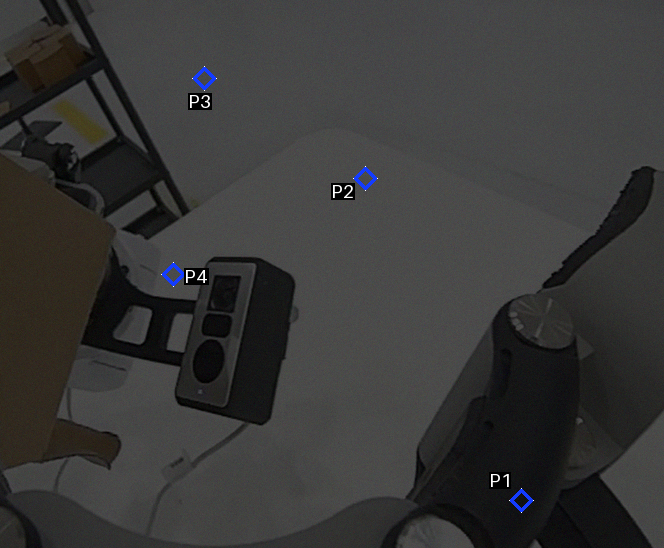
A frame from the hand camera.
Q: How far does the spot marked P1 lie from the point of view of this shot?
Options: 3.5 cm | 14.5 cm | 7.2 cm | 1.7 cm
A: 7.2 cm
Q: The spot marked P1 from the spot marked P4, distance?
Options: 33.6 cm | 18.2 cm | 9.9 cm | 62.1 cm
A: 62.1 cm
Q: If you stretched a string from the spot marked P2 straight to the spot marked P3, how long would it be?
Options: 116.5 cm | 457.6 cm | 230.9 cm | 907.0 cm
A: 230.9 cm
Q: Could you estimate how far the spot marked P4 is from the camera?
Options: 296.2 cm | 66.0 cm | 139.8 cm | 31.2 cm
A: 66.0 cm
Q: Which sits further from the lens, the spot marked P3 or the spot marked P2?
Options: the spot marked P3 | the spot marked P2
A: the spot marked P3
